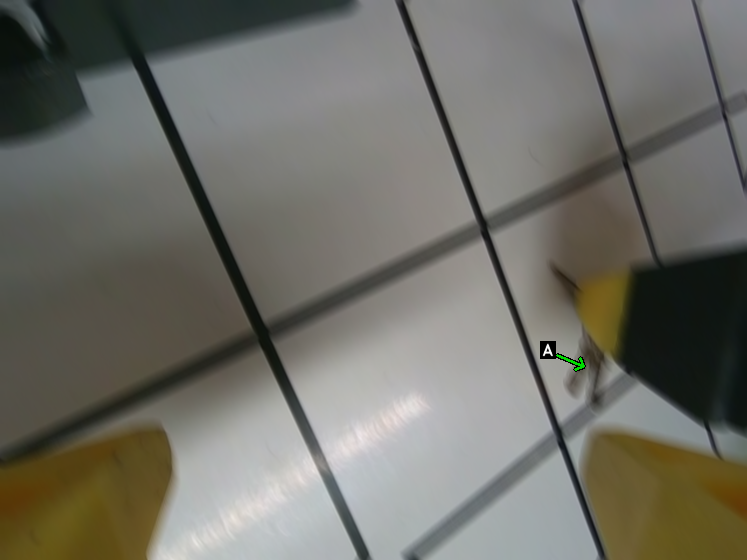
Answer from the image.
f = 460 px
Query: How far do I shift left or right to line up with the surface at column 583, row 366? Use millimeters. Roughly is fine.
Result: Just about 96 mm right.
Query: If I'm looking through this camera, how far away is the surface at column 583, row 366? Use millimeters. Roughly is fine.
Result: It's about 212 mm away.
